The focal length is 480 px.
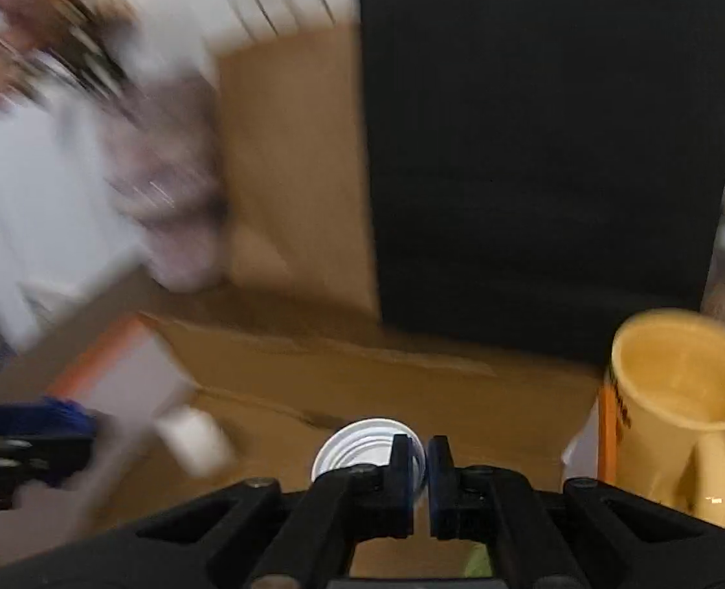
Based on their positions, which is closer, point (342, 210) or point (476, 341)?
point (476, 341)

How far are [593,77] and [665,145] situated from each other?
0.060 m

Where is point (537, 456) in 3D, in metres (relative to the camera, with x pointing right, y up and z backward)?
(0.106, -0.099, -0.268)

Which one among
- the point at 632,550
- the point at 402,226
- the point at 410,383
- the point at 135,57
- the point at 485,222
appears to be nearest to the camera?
the point at 632,550

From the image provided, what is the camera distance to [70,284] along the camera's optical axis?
3.142ft

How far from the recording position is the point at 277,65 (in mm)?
404

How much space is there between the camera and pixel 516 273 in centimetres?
33.9

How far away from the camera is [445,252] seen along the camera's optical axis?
36.1cm

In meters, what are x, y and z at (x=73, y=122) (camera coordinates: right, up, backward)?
(-0.492, 0.294, -0.669)

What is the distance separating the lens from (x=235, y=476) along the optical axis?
300 mm

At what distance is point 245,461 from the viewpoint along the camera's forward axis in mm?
310

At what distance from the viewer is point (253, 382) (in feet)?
1.122

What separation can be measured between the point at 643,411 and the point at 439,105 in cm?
23.0

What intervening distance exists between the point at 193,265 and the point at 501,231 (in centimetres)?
36.5

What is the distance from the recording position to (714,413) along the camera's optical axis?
22.6 centimetres

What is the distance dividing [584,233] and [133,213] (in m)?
0.453

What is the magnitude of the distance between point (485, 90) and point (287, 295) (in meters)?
0.290

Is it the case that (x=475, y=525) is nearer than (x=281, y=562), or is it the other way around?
(x=281, y=562)

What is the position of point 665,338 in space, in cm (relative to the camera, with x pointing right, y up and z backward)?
(18.0, -2.4, -24.7)

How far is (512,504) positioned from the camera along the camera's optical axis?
0.078 m

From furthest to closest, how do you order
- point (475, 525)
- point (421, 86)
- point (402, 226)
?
1. point (402, 226)
2. point (421, 86)
3. point (475, 525)

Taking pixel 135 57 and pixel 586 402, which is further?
pixel 135 57

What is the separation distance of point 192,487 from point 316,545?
27.0cm
